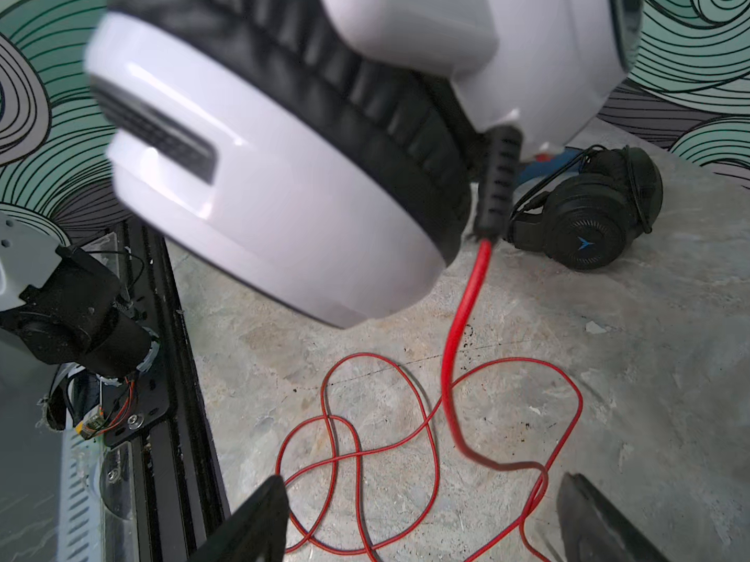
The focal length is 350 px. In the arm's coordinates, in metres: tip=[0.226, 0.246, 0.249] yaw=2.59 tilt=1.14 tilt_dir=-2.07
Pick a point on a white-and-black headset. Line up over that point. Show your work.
White-and-black headset: pixel (301, 106)
Going straight down, the gripper lands at: (452, 558)
Offset right in the image ≈ -0.011 m
Offset up in the image ≈ 0.039 m
Image right, in the arm's axes = (cos(yaw), sin(yaw)) = (cos(2.59), sin(2.59)) = (-0.852, 0.524)
Image up, in the arm's axes = (-sin(yaw), cos(yaw)) = (-0.524, -0.852)
Move = offset right × image right + offset up × image up = -0.011 × (-0.852, 0.524) + 0.039 × (-0.524, -0.852) = (-0.011, -0.039) m
Target = tip + move = (0.226, 0.246) + (-0.011, -0.039) = (0.215, 0.207) m
Length of the move = √((-0.011)² + (-0.039)²) = 0.041 m
Lined up to begin with (within 0.02 m)? 0.041 ≥ 0.02, so no
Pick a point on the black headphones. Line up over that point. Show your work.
Black headphones: pixel (602, 206)
Going straight down, the gripper lands at: (452, 558)
Offset right in the image ≈ 0.172 m
Offset up in the image ≈ 0.268 m
Image right, in the arm's axes = (cos(yaw), sin(yaw)) = (cos(2.59), sin(2.59)) = (-0.852, 0.524)
Image up, in the arm's axes = (-sin(yaw), cos(yaw)) = (-0.524, -0.852)
Move = offset right × image right + offset up × image up = 0.172 × (-0.852, 0.524) + 0.268 × (-0.524, -0.852) = (-0.287, -0.138) m
Target = tip + move = (0.226, 0.246) + (-0.287, -0.138) = (-0.061, 0.108) m
Length of the move = √((-0.287)² + (-0.138)²) = 0.318 m
Lined up to begin with (within 0.02 m)? 0.318 ≥ 0.02, so no
